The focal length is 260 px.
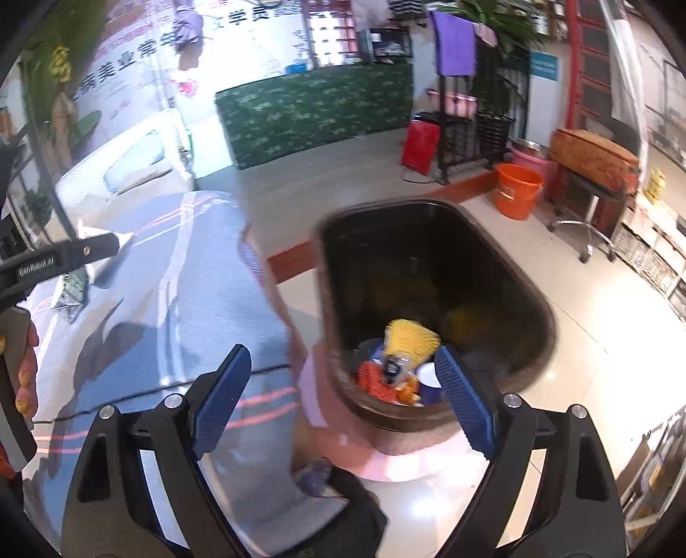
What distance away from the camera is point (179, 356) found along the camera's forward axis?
15.2 centimetres

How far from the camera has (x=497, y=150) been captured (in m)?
1.47

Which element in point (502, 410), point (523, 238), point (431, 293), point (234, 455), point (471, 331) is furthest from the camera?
point (523, 238)

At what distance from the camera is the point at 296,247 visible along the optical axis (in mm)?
1096

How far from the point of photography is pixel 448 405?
0.15m

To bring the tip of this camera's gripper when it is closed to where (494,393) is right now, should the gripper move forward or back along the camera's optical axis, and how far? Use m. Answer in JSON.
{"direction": "back", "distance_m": 0.056}

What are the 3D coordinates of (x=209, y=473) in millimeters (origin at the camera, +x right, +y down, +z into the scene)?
(-87, 125, 118)

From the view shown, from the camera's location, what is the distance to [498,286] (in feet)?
0.83

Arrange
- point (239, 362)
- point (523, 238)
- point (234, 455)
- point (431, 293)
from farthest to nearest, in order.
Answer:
point (523, 238)
point (431, 293)
point (234, 455)
point (239, 362)

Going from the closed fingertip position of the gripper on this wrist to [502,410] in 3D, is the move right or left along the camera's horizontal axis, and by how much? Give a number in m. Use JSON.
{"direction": "right", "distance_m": 0.048}

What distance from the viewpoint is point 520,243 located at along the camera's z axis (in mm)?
1134

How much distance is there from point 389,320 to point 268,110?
2.06m

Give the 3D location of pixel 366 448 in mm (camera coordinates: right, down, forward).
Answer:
(36, 287, 380)

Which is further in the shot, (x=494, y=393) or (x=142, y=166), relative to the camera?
(x=142, y=166)

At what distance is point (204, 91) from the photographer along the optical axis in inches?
66.89

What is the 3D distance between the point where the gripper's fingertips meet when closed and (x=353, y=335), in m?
0.39

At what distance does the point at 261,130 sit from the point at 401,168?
3.958ft

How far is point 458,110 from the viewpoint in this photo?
1.13m

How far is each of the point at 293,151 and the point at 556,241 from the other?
6.875 ft

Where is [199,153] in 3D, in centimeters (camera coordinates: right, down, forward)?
(-139.2, -119.5, 203.0)

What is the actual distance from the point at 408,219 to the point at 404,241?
3.6 cm

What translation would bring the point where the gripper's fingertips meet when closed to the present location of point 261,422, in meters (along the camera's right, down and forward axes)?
(-0.059, 0.063, 0.029)

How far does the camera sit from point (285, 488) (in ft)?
0.56

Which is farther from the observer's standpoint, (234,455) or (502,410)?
(234,455)

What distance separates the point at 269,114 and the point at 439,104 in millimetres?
1414

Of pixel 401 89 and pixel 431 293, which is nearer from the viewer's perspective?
pixel 431 293

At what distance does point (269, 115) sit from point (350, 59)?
3.692 ft
